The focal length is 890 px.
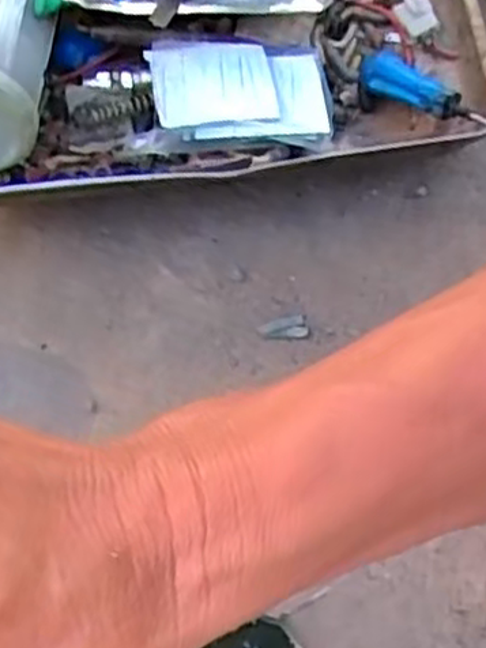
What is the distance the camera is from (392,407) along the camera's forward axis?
0.674 feet

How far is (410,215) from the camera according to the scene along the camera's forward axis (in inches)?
21.68

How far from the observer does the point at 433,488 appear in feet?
0.68

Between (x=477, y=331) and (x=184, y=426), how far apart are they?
7.5cm

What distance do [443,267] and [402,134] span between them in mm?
92

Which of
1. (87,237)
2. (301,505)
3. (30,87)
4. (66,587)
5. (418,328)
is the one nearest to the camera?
(66,587)

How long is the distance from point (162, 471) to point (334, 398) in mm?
43

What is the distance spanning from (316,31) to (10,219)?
222 millimetres

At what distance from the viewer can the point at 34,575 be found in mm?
168

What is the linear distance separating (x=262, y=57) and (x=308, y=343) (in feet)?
0.58

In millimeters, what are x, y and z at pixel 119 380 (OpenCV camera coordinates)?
(-71, 33, 514)

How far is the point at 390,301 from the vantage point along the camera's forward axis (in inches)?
21.08

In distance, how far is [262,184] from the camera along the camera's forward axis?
55.8 centimetres

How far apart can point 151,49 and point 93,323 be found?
0.17 meters

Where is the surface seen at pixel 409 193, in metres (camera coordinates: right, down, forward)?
(0.103, -0.081, 0.554)

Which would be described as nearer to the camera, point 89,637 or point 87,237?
point 89,637

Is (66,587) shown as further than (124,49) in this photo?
No

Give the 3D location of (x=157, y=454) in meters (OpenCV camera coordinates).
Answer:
(-0.020, 0.030, 0.205)

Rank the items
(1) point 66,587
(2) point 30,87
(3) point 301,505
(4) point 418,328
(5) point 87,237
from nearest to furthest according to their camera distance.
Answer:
(1) point 66,587, (3) point 301,505, (4) point 418,328, (2) point 30,87, (5) point 87,237

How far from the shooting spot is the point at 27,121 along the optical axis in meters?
0.47

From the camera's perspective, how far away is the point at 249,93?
0.52m

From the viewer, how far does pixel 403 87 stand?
1.750 ft

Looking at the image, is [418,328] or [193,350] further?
[193,350]
